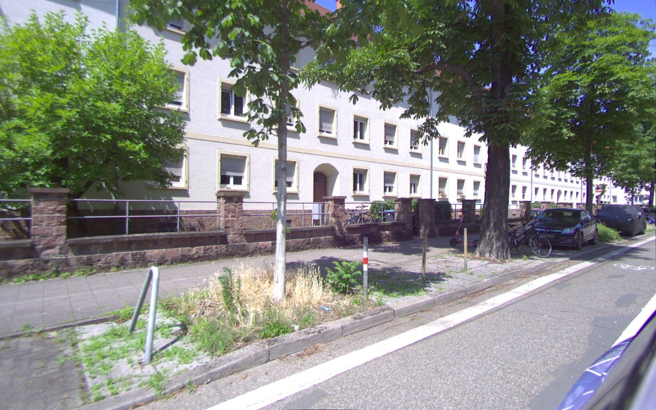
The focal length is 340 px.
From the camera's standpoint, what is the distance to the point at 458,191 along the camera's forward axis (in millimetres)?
27429

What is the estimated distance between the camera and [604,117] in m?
15.0

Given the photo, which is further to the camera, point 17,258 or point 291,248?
point 291,248

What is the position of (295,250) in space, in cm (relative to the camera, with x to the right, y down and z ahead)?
(-81, 135, 964)

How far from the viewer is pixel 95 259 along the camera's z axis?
6.64 meters

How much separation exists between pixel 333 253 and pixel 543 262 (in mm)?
5169

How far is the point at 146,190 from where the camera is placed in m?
12.8

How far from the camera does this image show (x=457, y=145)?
27.2 metres

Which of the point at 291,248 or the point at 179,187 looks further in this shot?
the point at 179,187

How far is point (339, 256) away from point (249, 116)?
5.04 meters

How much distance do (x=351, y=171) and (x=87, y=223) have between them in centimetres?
1278

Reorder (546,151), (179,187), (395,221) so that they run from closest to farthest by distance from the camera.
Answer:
1. (395,221)
2. (179,187)
3. (546,151)

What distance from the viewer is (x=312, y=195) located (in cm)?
1773

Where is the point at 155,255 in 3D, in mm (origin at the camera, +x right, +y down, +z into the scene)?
(-3650, 1125, 7351)

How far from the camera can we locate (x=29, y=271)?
5.99 m

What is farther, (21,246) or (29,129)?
(29,129)

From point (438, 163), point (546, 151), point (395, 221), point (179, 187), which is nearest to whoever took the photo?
point (395, 221)

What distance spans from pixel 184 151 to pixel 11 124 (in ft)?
19.2

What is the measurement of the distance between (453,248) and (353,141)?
10799mm

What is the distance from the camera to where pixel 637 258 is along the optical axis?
31.6 ft

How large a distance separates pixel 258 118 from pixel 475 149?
28.3 metres

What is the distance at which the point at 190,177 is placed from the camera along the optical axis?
13788mm

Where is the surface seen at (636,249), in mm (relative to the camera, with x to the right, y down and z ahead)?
(10583, 1568, 11493)
